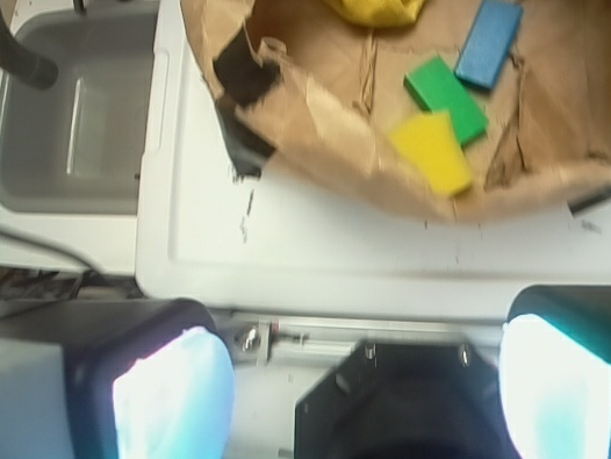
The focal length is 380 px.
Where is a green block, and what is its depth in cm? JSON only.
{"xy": [446, 98], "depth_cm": 26.3}
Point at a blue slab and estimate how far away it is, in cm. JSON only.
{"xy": [489, 43], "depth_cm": 26.2}
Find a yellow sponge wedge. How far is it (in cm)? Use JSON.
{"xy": [432, 151], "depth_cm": 24.2}
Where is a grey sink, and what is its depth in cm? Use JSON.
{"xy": [65, 124], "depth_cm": 30.9}
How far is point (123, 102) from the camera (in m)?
0.307
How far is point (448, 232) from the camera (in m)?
0.271
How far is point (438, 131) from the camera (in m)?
0.243
